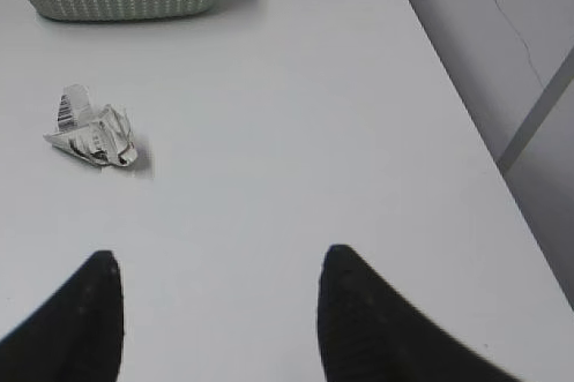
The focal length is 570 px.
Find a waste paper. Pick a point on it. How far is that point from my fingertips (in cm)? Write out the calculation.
Where the fingertips would meet: at (224, 293), depth ≈ 12.1 cm
Waste paper: at (92, 134), depth ≈ 41.9 cm
Ahead = object depth - fingertip depth = 41.9 - 12.1 = 29.8 cm
Right of the fingertips ≈ -10.0 cm
Down from the fingertips ≈ -5.5 cm
Straight-line distance = √(ahead² + right² + down²) = √(29.8² + (-10.0)² + (-5.5)²) = 31.9 cm
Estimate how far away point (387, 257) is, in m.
0.386
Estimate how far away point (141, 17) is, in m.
0.527
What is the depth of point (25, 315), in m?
0.353
